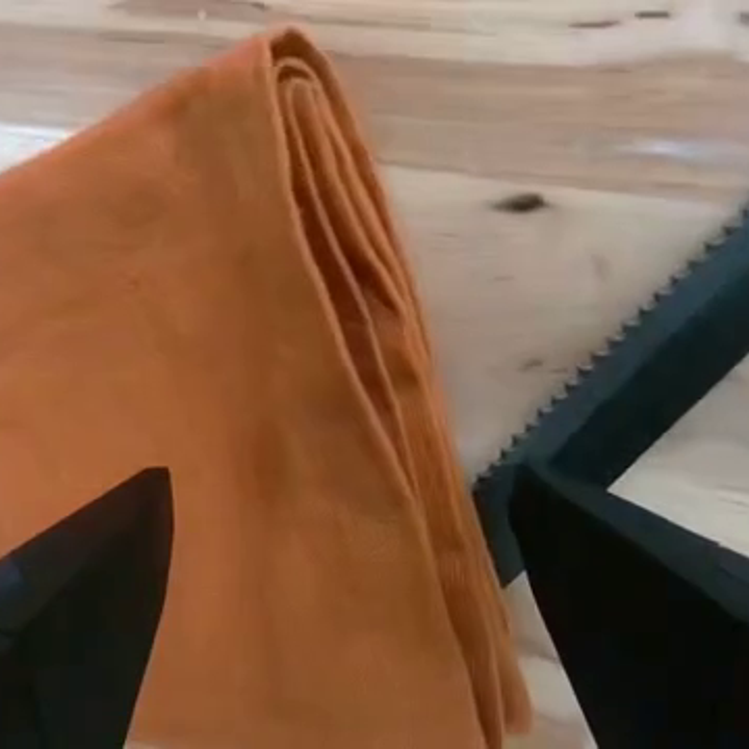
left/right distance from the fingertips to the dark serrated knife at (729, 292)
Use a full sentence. Compared with the fingertips, the dark serrated knife at (729, 292) sits off to the side by 0.053 metres right.
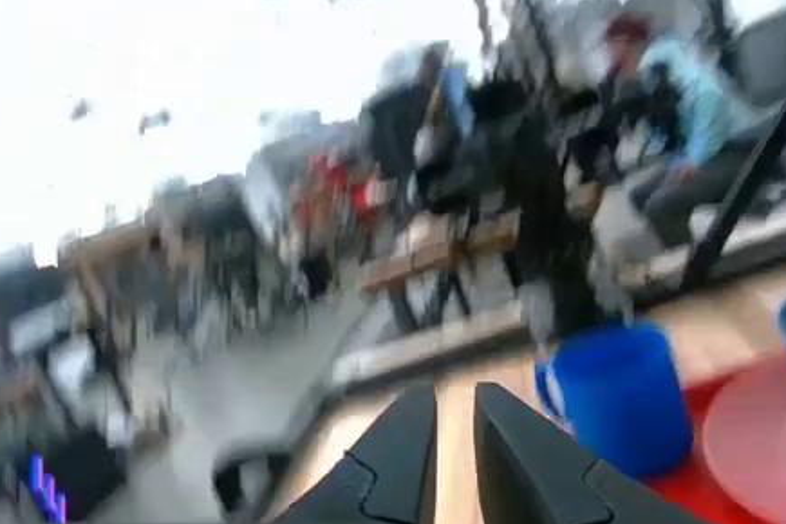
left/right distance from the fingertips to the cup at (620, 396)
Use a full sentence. Compared with the fingertips, the cup at (620, 396) sits off to the side by 0.135 metres right.
